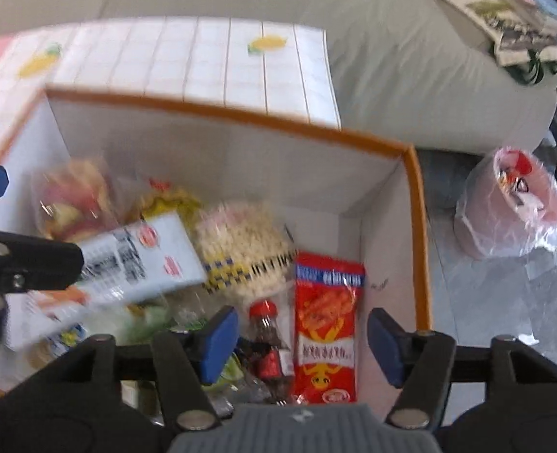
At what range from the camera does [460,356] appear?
3.18 inches

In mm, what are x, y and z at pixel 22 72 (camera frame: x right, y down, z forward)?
(-359, -211, 378)

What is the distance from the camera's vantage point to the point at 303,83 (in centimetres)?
43.3

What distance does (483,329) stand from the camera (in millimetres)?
740

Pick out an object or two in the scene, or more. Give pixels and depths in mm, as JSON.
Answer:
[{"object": "small cola bottle", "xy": [269, 347], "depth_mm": 243}, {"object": "pink-bagged bin", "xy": [510, 203], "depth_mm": 629}, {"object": "dried-fruit bag", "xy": [71, 203], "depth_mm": 228}, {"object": "red snack packet", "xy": [326, 329], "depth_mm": 274}, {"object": "orange-rimmed white box", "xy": [232, 115], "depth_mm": 243}, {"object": "popcorn bag", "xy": [243, 241], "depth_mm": 276}]

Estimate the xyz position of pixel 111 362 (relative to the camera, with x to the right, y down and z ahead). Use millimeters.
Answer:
(-40, 32, 76)

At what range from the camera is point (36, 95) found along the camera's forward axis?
0.218 m

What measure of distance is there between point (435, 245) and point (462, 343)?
0.240 metres

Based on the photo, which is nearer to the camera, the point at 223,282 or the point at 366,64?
the point at 223,282

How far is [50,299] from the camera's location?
0.190 m

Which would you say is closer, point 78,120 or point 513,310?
point 78,120

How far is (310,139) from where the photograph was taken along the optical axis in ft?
0.837

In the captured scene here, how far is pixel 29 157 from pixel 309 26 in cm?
47.0

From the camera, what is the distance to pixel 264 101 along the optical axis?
40.5cm

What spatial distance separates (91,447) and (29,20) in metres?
0.691

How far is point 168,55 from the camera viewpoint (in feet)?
1.388

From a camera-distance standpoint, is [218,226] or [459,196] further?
[459,196]

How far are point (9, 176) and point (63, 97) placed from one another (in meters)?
0.072
